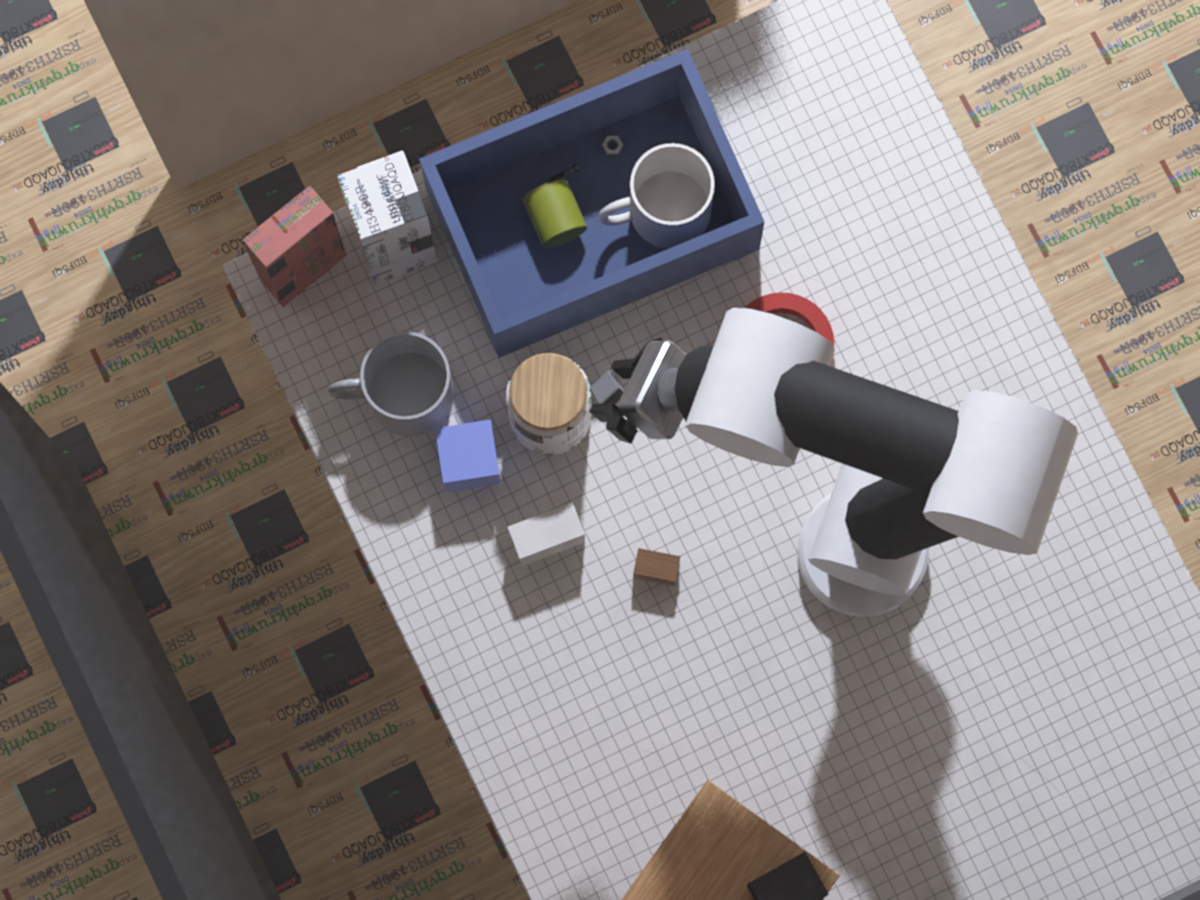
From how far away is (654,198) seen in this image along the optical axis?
360.7cm

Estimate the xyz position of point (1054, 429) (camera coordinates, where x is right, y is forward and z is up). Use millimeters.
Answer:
(385, 2884, 17)

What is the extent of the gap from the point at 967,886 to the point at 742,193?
2.445 feet

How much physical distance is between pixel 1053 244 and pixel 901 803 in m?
1.018

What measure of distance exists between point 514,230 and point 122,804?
88.0 cm

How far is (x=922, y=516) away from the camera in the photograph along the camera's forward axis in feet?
10.030

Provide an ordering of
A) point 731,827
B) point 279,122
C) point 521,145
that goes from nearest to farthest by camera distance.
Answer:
point 731,827
point 521,145
point 279,122

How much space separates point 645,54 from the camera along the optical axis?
14.135 feet

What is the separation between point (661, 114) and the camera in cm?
362.7

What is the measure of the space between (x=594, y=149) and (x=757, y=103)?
181mm

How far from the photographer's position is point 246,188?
4279mm

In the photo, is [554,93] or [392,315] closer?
[392,315]

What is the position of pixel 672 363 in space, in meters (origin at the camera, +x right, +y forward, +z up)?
(0.067, 3.125, 0.079)

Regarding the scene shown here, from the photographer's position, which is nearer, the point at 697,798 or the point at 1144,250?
the point at 697,798

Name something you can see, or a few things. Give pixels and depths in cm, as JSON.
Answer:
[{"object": "block", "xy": [607, 389], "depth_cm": 317.9}, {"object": "box", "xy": [388, 217], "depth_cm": 340.6}]

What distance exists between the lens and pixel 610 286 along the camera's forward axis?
11.407ft

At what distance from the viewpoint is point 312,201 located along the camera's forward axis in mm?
3427

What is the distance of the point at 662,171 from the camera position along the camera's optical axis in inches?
142.02
